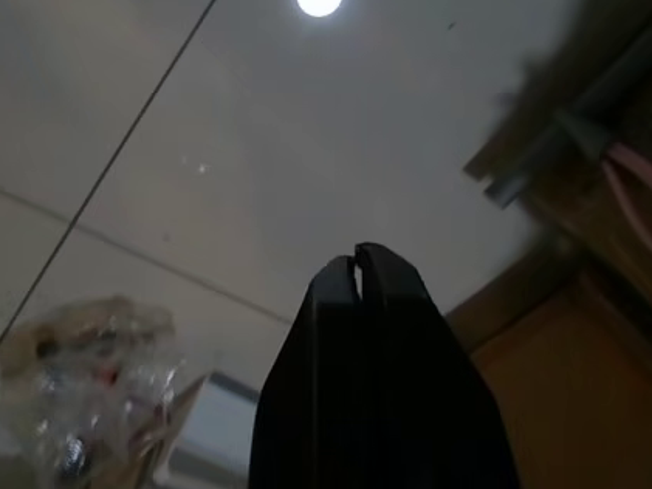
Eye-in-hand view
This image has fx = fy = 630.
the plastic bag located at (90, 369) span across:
21.0 cm.
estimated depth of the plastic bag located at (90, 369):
74.9 cm.
